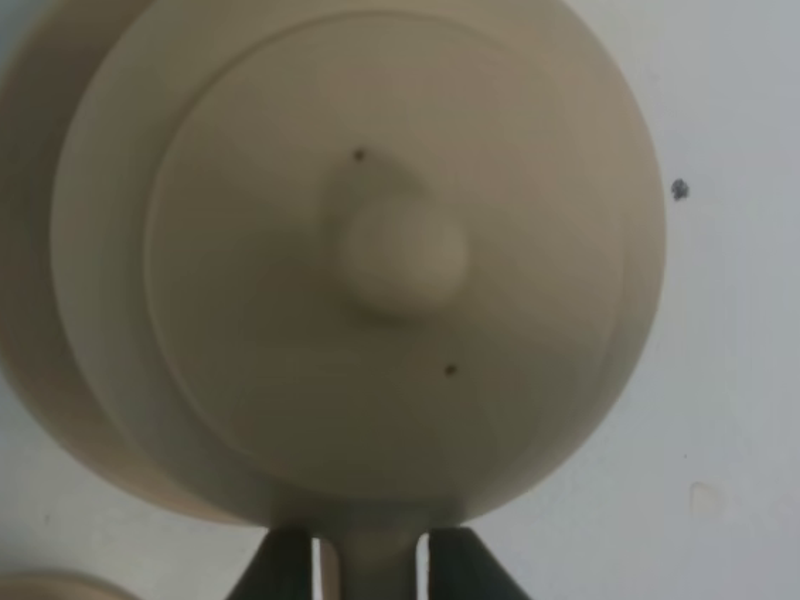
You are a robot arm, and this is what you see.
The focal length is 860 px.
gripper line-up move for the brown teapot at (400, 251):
2 mm right; 44 mm up
